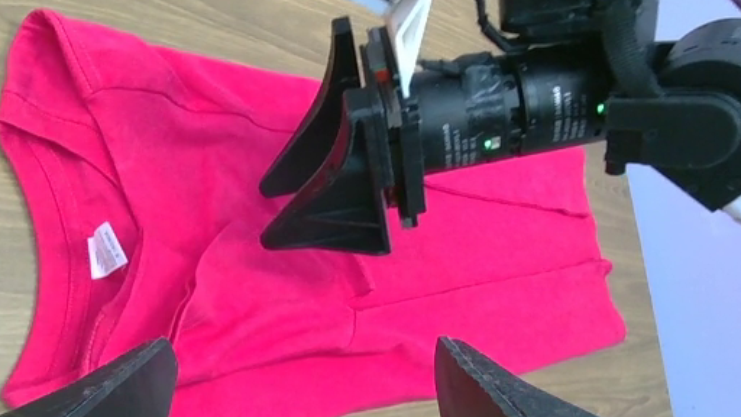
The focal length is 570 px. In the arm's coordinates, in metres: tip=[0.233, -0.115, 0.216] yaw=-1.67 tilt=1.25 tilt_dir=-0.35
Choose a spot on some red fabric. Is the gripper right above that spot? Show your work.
Red fabric: at (154, 141)
Going straight down, the gripper lands at: (89, 402)
Gap right in the picture ≈ 0.019 m
Gap up in the picture ≈ 0.164 m
Picture right, in the arm's axes = (cos(yaw), sin(yaw)) = (cos(-1.67), sin(-1.67)) = (-0.099, -0.995)
Picture up, in the arm's axes = (-sin(yaw), cos(yaw)) = (0.995, -0.099)
Move = gap right × picture right + gap up × picture up = 0.019 × (-0.099, -0.995) + 0.164 × (0.995, -0.099) = (0.161, -0.035) m
Goal = tip + move = (0.233, -0.115) + (0.161, -0.035) = (0.394, -0.150) m
Length of the move = √(0.161² + (-0.035)²) = 0.165 m
Lined up (within 0.02 m)? 0.165 ≥ 0.02, so no
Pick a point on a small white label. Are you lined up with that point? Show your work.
Small white label: at (106, 254)
Going straight down, the gripper lands at: (89, 402)
Gap right in the picture ≈ -0.002 m
Gap up in the picture ≈ 0.084 m
Picture right, in the arm's axes = (cos(yaw), sin(yaw)) = (cos(-1.67), sin(-1.67)) = (-0.099, -0.995)
Picture up, in the arm's axes = (-sin(yaw), cos(yaw)) = (0.995, -0.099)
Move = gap right × picture right + gap up × picture up = -0.002 × (-0.099, -0.995) + 0.084 × (0.995, -0.099) = (0.084, -0.006) m
Goal = tip + move = (0.233, -0.115) + (0.084, -0.006) = (0.317, -0.121) m
Length of the move = √(0.084² + (-0.006)²) = 0.084 m
Lined up (within 0.02 m)? 0.084 ≥ 0.02, so no
